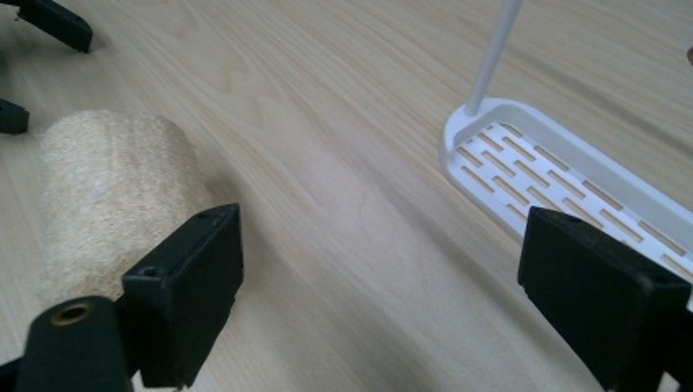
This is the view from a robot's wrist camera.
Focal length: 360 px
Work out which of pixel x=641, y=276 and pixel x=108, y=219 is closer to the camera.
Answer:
Pixel x=641, y=276
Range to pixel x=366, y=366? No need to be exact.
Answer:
6 inches
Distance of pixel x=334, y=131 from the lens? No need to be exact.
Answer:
9 inches
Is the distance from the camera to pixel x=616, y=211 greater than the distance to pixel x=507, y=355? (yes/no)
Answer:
Yes
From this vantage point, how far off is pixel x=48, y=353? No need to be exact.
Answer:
2 inches
